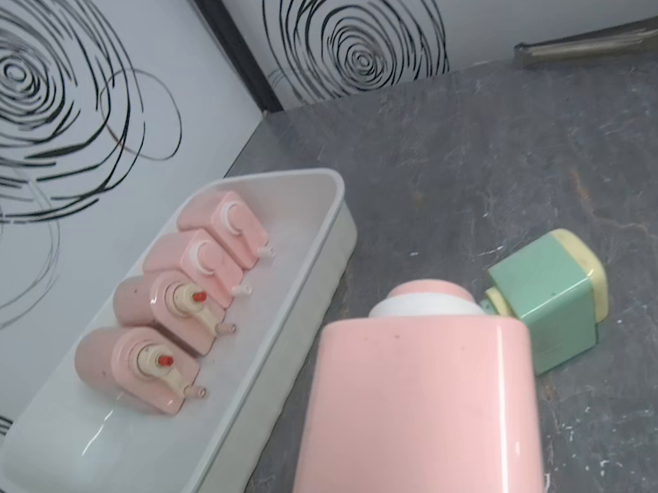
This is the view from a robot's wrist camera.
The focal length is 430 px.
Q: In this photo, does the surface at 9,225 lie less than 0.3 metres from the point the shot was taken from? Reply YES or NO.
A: NO
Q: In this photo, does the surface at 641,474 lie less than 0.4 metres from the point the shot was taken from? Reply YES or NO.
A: YES
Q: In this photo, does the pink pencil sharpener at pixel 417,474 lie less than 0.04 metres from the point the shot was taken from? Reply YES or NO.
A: NO
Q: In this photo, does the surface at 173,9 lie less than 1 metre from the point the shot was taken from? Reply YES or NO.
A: YES
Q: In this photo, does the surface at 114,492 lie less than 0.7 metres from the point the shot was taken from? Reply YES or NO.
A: YES
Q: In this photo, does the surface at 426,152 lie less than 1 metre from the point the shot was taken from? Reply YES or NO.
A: YES
